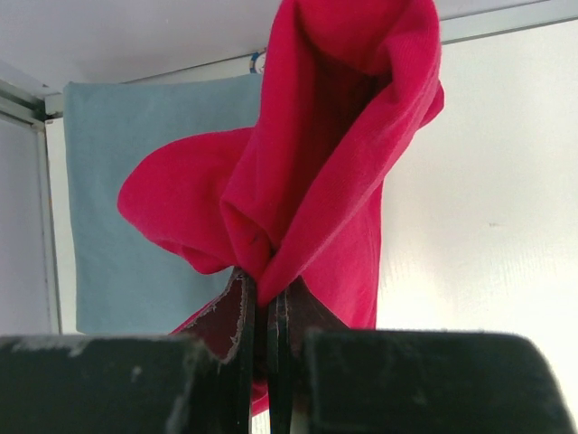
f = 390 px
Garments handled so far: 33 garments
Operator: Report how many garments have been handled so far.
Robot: 33 garments
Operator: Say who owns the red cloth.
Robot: can't tell from the photo
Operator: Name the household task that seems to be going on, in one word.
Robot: folding
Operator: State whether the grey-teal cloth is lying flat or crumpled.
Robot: lying flat
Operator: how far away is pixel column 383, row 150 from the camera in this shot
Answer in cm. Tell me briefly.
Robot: Roughly 10.3 centimetres.
